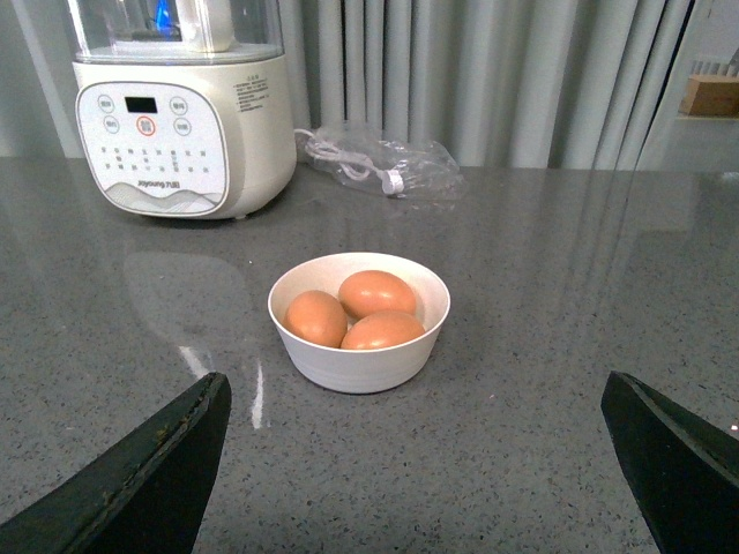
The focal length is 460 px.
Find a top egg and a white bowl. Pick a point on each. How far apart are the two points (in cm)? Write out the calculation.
Top egg: pixel (371, 291), depth: about 32.5 cm
White bowl: pixel (358, 372), depth: about 27.0 cm
Offset across the image: about 4.7 cm
Depth offset = 32.5 - 27.0 = 5.5 cm
Total distance = sqrt(offset across the image^2 + depth offset^2) = sqrt(4.7^2 + 5.5^2) = 7.2 cm
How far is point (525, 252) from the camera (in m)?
0.466
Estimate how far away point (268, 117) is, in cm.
48.4
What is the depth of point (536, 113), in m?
0.683
